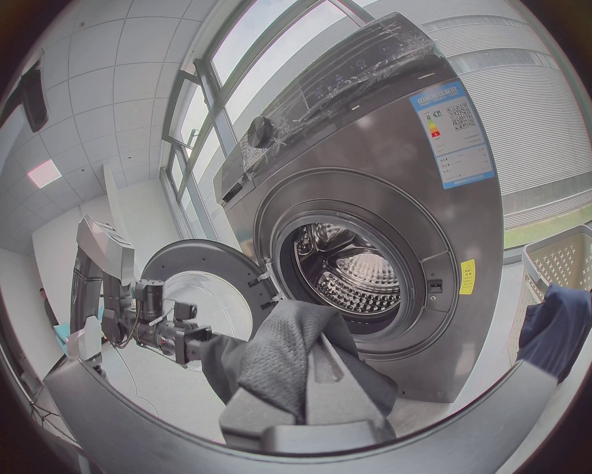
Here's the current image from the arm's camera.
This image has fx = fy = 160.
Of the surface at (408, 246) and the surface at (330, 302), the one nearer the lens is the surface at (408, 246).
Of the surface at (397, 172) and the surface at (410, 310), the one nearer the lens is the surface at (397, 172).
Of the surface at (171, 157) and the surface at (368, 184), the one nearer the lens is the surface at (368, 184).
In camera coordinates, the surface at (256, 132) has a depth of 25.2 cm.
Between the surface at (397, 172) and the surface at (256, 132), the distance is 23.9 cm.
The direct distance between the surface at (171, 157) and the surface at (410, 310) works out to 404.1 cm.
